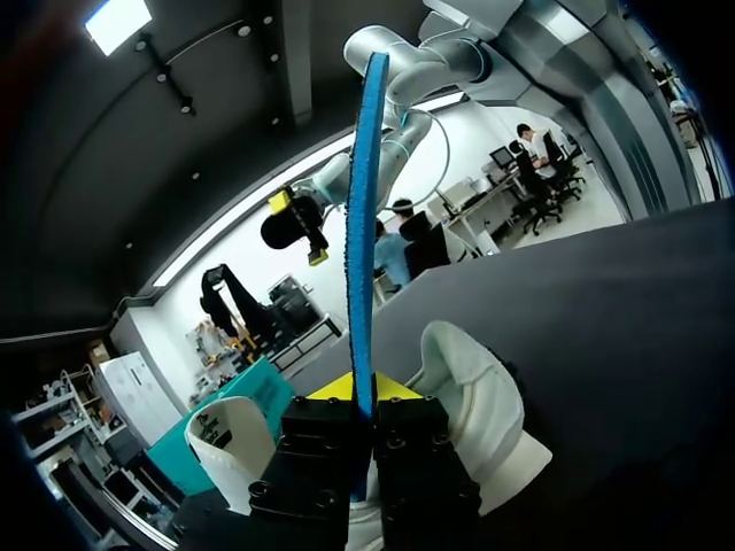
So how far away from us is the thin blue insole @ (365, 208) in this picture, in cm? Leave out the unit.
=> 7.2
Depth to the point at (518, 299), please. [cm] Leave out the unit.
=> 30.2
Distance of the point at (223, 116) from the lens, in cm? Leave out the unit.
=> 205.4
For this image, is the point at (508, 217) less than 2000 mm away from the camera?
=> no
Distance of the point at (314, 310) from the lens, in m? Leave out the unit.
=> 2.729
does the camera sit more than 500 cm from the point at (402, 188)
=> no
